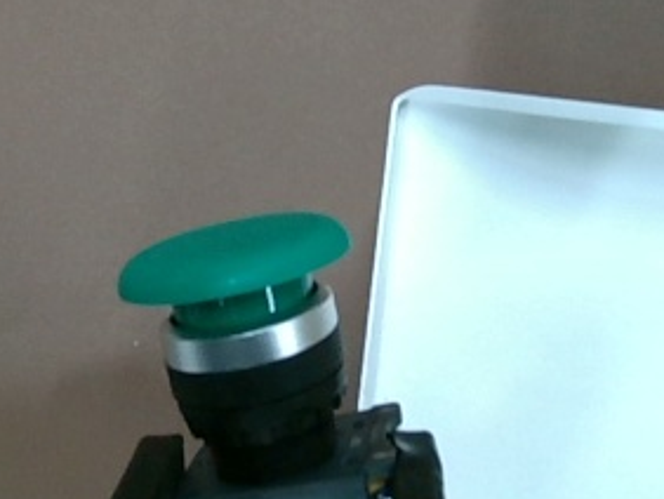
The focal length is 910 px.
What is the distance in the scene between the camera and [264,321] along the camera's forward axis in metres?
0.145

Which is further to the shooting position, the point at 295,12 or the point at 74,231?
the point at 74,231

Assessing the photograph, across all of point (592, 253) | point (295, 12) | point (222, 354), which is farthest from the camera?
point (295, 12)

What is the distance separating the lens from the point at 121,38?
36.4cm

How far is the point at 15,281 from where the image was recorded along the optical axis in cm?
39.1

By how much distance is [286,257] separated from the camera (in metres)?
0.146

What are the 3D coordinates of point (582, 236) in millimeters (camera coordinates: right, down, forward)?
(82, -5, 298)

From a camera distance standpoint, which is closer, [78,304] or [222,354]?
[222,354]

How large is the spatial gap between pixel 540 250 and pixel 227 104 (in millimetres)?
141

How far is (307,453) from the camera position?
0.493 ft

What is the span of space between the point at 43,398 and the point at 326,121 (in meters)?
0.171

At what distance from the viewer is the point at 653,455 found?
318 mm

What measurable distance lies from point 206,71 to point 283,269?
9.30 inches

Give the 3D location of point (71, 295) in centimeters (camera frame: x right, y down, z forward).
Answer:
(-11.0, 1.9, 39.0)

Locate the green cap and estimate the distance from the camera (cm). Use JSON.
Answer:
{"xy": [234, 257], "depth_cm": 14.5}

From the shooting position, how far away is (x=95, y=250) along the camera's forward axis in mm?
385

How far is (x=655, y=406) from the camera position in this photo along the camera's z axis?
0.313 metres
